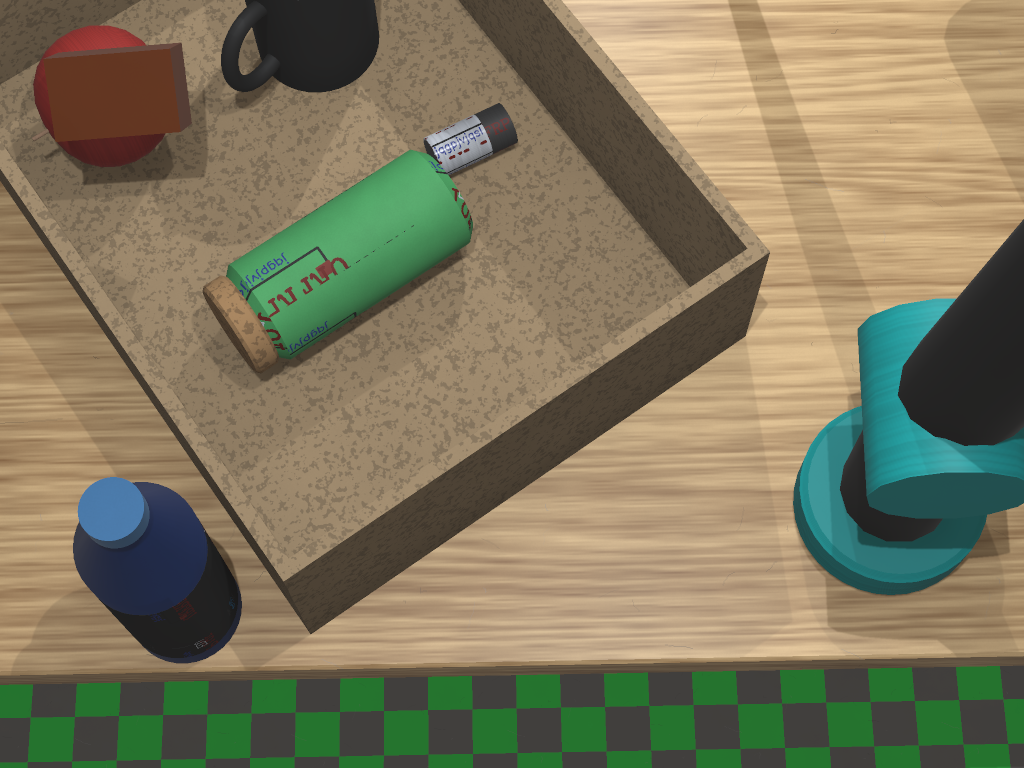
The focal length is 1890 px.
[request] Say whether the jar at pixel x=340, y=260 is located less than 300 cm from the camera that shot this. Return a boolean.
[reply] True
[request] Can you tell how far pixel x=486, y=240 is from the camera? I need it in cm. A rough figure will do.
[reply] 111 cm
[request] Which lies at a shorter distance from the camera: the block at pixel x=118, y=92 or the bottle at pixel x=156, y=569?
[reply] The bottle
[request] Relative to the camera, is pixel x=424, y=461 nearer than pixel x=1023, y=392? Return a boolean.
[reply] False
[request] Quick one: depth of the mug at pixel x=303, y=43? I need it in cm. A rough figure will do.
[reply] 109 cm
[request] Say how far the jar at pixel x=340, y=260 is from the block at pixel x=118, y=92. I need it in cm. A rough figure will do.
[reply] 15 cm
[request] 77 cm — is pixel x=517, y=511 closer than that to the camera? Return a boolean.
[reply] False
